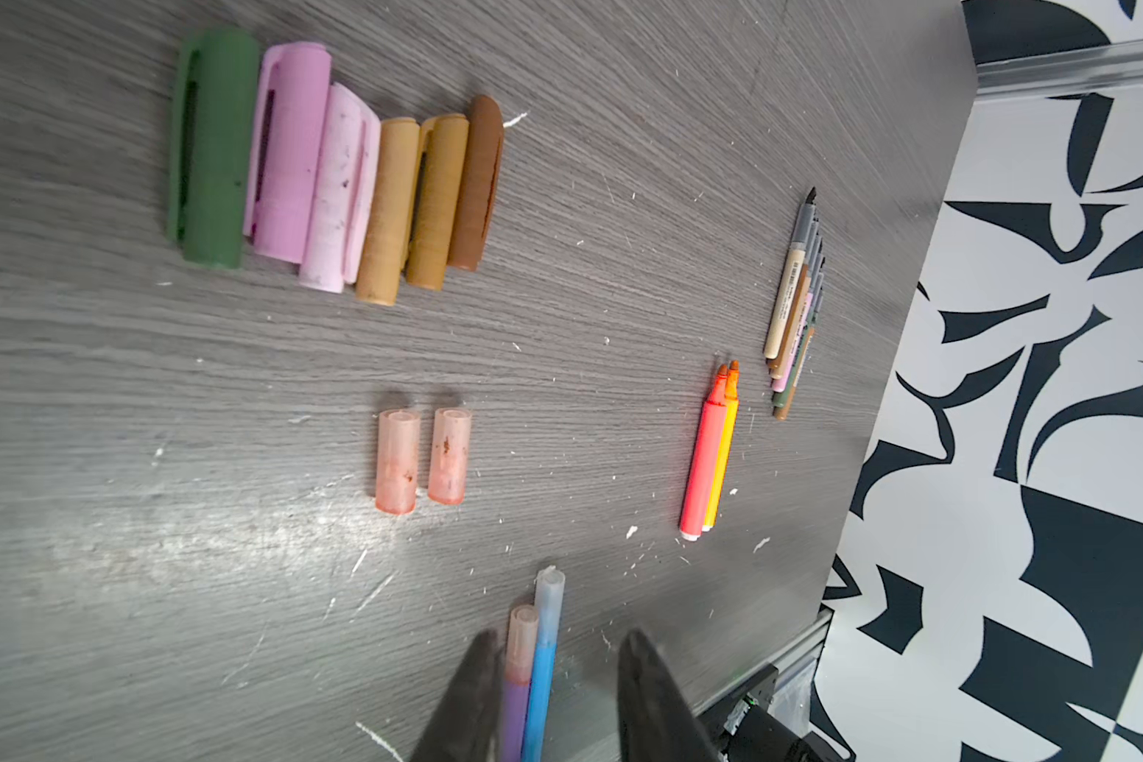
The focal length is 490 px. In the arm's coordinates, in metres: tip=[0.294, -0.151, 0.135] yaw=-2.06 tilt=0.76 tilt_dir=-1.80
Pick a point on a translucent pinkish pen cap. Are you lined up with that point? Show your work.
Translucent pinkish pen cap: at (400, 424)
Going straight down, the gripper lands at: (328, 458)
Error right in the image ≈ 0.023 m
Error up in the image ≈ 0.010 m
Image right, in the arm's axes = (cos(yaw), sin(yaw)) = (cos(-2.06), sin(-2.06)) = (-0.470, -0.883)
Image up, in the arm's axes = (-sin(yaw), cos(yaw)) = (0.883, -0.470)
Move = error right × image right + error up × image up = 0.023 × (-0.470, -0.883) + 0.010 × (0.883, -0.470) = (-0.002, -0.025) m
Goal = tip + move = (0.294, -0.151) + (-0.002, -0.025) = (0.292, -0.176) m
Distance to move = √((-0.002)² + (-0.025)²) = 0.025 m
Lined up (within 0.02 m)? 0.025 ≥ 0.02, so no
